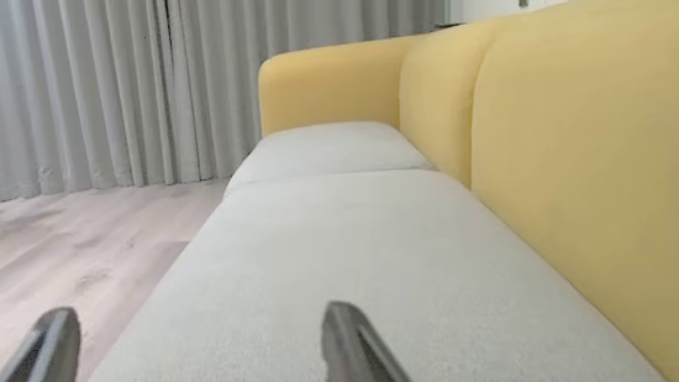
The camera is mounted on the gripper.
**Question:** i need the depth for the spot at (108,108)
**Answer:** approximately 3640 millimetres

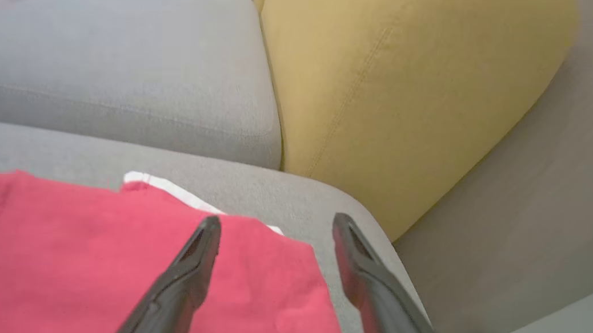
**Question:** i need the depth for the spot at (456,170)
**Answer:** approximately 485 millimetres

